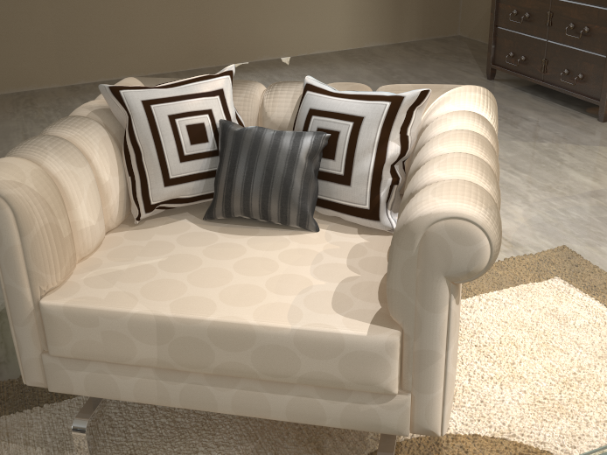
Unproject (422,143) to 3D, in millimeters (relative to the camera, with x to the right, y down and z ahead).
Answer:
(213, -151, 1388)

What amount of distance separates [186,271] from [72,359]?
0.24 meters

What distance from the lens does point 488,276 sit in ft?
6.39

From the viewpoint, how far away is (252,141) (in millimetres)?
1412

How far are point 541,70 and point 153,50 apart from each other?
1901 millimetres

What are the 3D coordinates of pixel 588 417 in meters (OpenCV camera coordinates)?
(0.53, 0.35, 1.46)

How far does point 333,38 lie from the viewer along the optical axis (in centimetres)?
431

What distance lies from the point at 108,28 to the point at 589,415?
3.10m

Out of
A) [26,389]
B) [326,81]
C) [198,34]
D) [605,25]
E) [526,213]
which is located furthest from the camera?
[198,34]

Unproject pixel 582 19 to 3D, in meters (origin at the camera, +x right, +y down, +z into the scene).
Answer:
(1.09, -0.81, 3.07)

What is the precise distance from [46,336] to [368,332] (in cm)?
54

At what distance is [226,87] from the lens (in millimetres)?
1522

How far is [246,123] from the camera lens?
5.25 feet

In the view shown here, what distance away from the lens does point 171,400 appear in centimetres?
127

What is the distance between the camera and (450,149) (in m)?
1.25

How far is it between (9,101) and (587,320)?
9.35ft

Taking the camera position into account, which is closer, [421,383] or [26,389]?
[421,383]

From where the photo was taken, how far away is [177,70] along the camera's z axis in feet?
13.2

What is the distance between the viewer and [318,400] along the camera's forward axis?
3.96 feet

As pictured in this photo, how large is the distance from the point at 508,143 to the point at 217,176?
1714 millimetres

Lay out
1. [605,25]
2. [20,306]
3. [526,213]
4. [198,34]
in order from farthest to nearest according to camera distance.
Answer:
[198,34] → [605,25] → [526,213] → [20,306]

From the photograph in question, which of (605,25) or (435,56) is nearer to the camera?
(605,25)

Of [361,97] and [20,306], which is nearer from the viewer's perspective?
[20,306]
